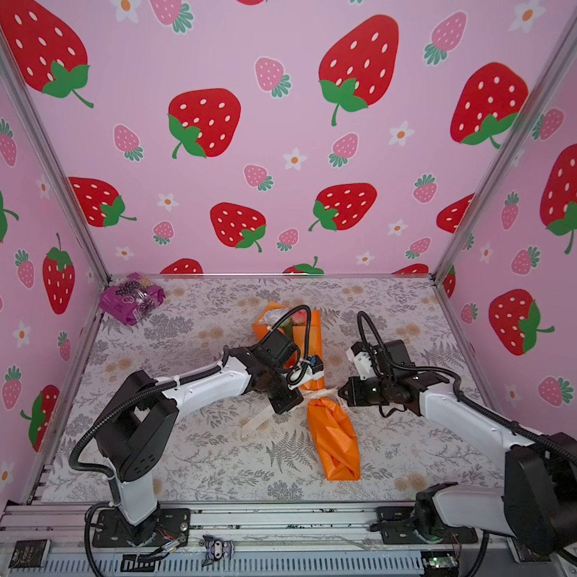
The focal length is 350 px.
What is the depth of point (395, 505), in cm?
78.0
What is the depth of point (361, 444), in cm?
87.1
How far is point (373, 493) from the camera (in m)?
0.801
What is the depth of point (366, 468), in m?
0.836
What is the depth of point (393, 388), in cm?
67.1
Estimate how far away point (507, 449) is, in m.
0.462
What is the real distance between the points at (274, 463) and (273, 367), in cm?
26.5
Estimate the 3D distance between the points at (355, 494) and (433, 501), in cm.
19.4
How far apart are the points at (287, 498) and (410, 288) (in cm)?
80.7
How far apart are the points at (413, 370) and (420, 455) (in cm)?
29.0
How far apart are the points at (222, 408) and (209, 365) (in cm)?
37.6
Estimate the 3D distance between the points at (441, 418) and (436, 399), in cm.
3.1
